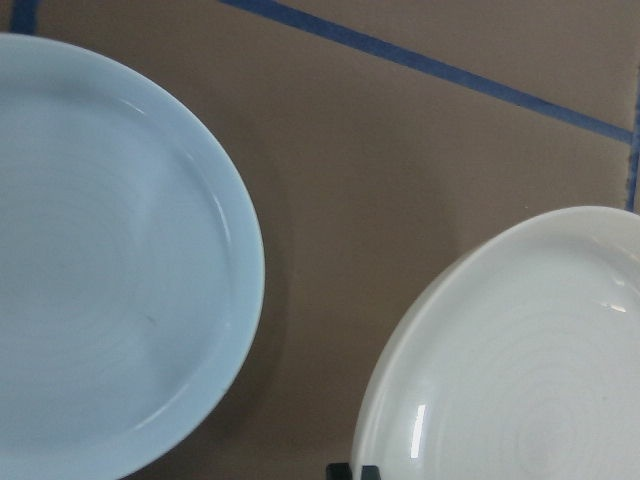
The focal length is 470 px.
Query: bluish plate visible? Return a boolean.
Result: True
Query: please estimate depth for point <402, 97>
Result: About 0.275 metres.
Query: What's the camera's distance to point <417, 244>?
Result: About 0.280 metres.
